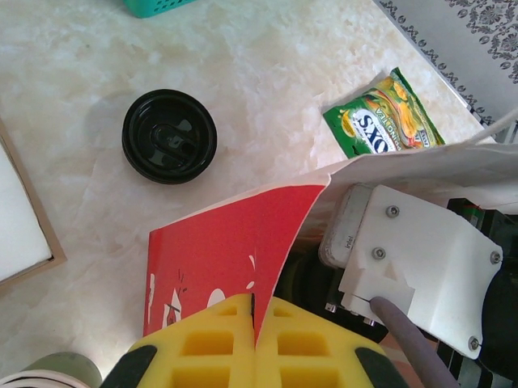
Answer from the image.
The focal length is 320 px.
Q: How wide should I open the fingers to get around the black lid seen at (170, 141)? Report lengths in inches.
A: 3
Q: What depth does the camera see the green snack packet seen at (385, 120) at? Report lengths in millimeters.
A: 425
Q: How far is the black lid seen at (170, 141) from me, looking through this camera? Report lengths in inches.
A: 13
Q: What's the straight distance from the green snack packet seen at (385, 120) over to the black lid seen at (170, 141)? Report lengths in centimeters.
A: 29
